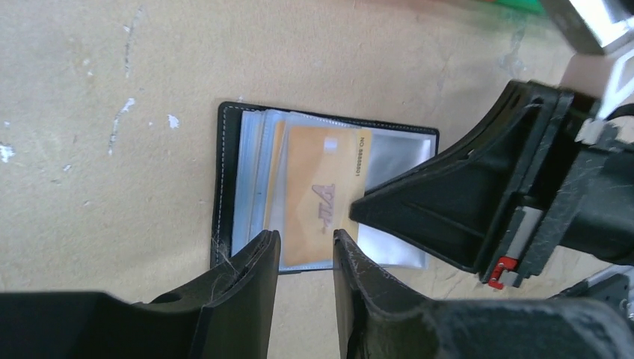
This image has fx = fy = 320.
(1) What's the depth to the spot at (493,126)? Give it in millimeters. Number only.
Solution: 162
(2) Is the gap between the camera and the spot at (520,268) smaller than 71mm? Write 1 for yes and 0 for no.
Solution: 0
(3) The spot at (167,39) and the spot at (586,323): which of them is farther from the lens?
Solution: spot at (167,39)
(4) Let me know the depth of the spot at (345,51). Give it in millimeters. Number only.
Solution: 206
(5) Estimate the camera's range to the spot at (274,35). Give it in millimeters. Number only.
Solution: 186
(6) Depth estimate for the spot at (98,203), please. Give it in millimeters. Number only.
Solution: 161
